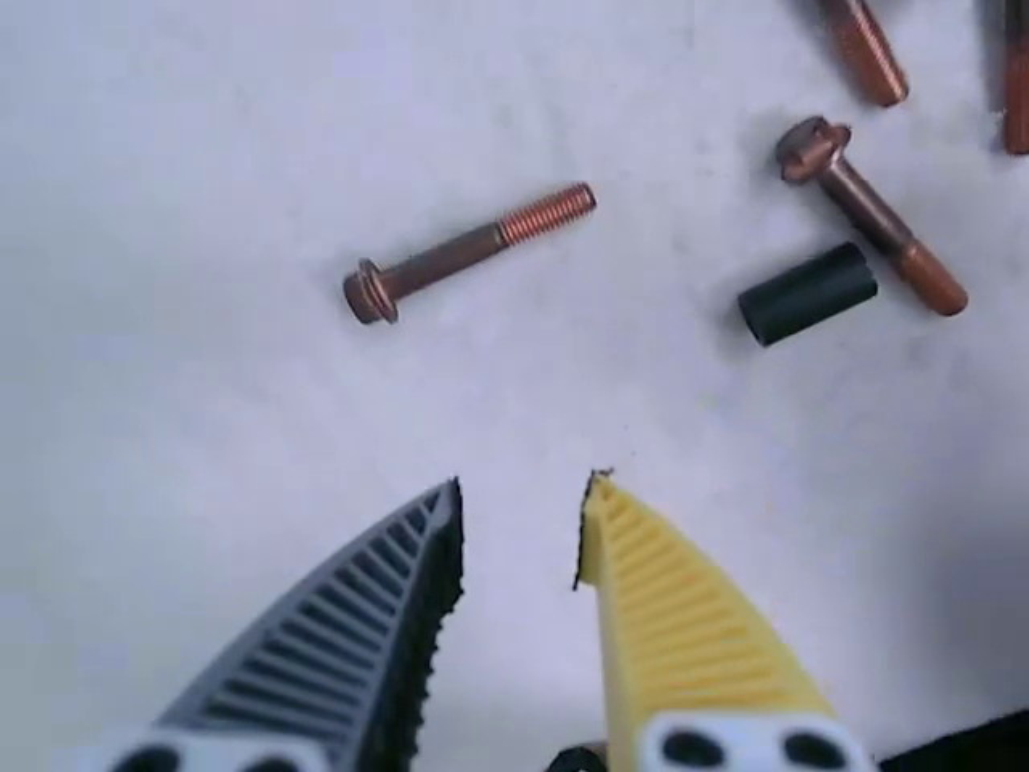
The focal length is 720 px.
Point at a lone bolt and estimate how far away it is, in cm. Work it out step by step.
Pixel: (467, 253)
Endpoints: (348, 302), (576, 219)
Size in the image = √((576 - 348)² + (302 - 219)²) = 243 px
Physical size ≈ 7.4 cm
Depth = focal length × physical size / size in the image = 720 × 7.4 / 243 = 21.9 cm
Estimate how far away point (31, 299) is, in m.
0.24
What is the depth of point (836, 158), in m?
0.20
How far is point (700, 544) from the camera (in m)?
0.25
